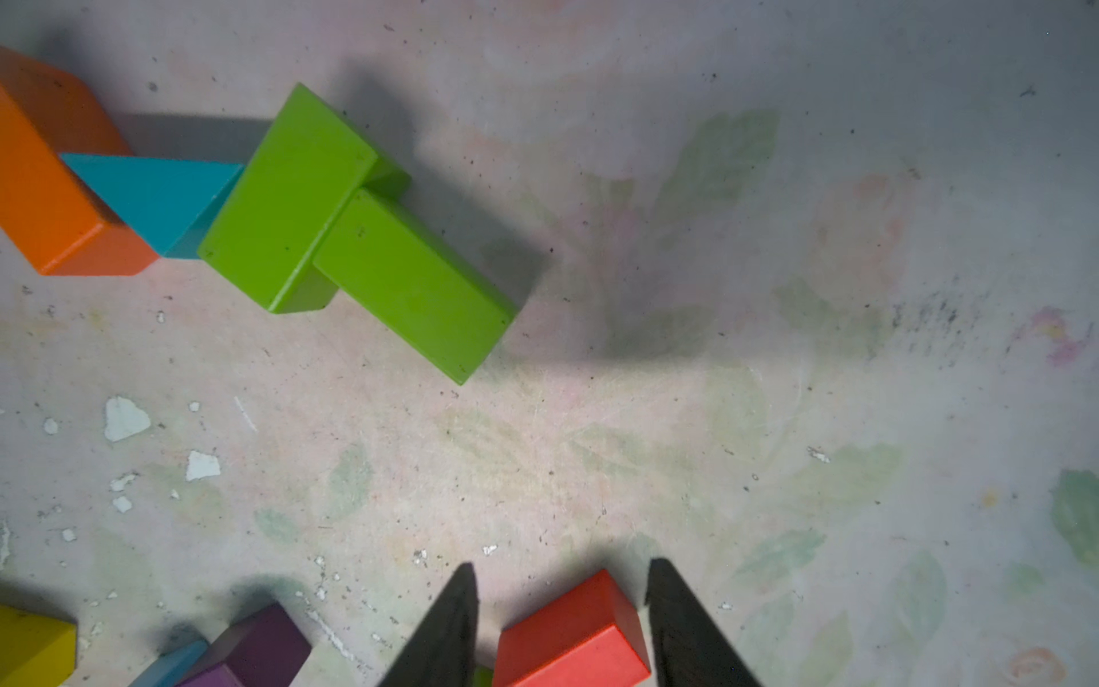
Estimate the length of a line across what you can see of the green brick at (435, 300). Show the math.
Physical size ≈ 6.2 cm
Endpoints: (336, 220), (493, 346)
Size in pixels = √((493 − 336)² + (346 − 220)²) = 201 px
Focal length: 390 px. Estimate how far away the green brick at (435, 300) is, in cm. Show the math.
Depth = focal length × physical size / size in pixels = 390 × 6.2 / 201 = 12.0 cm
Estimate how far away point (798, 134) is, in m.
0.146
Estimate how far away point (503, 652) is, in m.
0.171
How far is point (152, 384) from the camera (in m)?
0.162
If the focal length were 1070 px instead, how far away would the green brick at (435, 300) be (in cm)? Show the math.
Depth = focal length × physical size / size in pixels = 1070 × 6.2 / 201 = 33.0 cm
